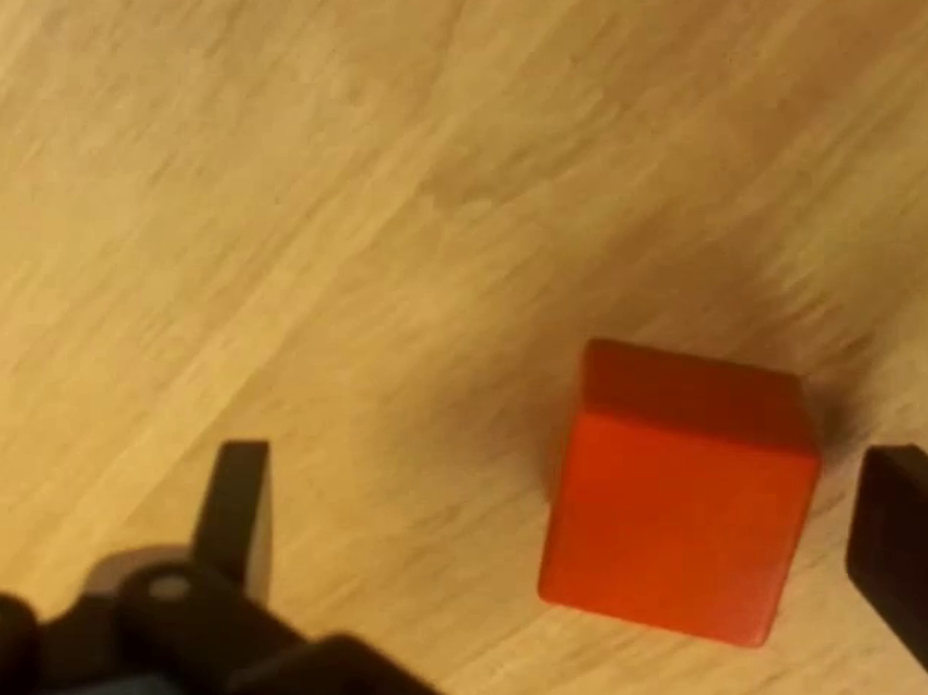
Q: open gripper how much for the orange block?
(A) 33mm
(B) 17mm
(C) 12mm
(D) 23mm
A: (A) 33mm
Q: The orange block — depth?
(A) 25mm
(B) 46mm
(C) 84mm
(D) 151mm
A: (D) 151mm
